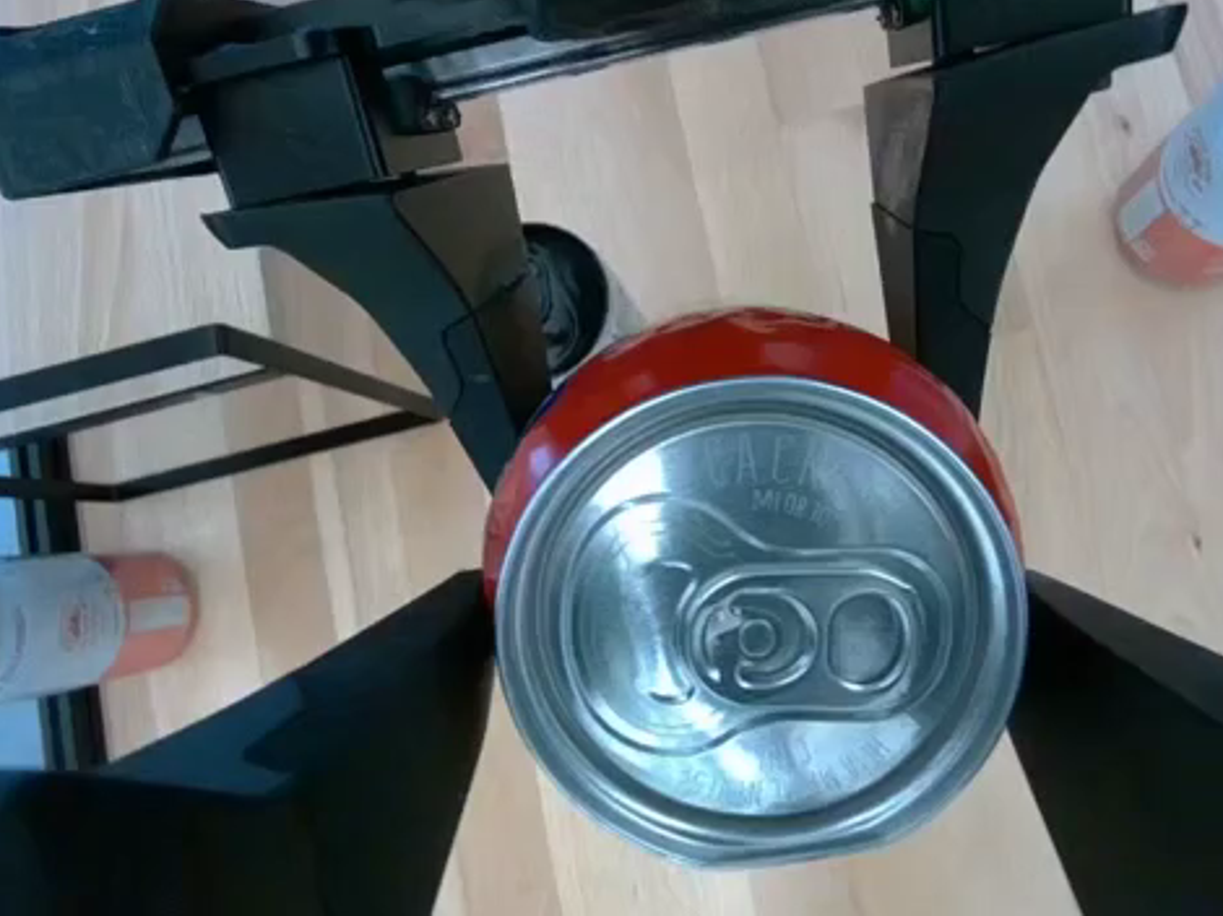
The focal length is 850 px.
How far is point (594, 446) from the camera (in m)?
0.086
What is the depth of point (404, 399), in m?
0.399
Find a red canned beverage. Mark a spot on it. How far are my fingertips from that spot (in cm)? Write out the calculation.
Where the fingertips would meet: pixel (725, 604), depth ≈ 11.0 cm
Red canned beverage: pixel (1, 628), depth ≈ 34.3 cm
Forward = object depth − fingertip depth = 34.3 − 11.0 = 23.3 cm
Right of the fingertips ≈ -27.6 cm
Down from the fingertips ≈ 5.2 cm
Total distance = √(forward² + right² + down²) = √(23.3² + (-27.6)² + 5.2²) = 36.5 cm
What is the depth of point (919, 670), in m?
0.086
